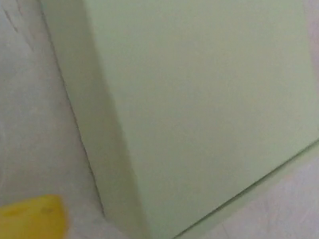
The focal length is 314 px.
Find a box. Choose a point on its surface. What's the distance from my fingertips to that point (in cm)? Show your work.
Where the fingertips would meet: pixel (207, 210), depth ≈ 9.3 cm
Box: pixel (191, 60), depth ≈ 10.2 cm
Forward = object depth − fingertip depth = 10.2 − 9.3 = 0.9 cm
Right of the fingertips ≈ -0.5 cm
Down from the fingertips ≈ -4.6 cm
Straight-line distance = √(forward² + right² + down²) = √(0.9² + (-0.5)² + (-4.6)²) = 4.7 cm
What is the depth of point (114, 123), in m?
0.09
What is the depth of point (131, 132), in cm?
9.1
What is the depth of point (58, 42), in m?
0.11
